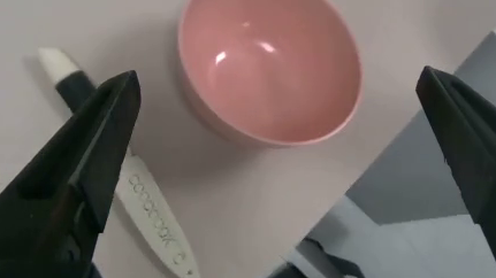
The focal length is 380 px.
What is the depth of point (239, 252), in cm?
27.6
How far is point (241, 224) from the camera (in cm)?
28.5
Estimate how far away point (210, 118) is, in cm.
25.1
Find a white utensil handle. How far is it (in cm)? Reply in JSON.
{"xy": [137, 190], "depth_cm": 26.0}
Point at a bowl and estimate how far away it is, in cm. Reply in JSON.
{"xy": [268, 47], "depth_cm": 33.9}
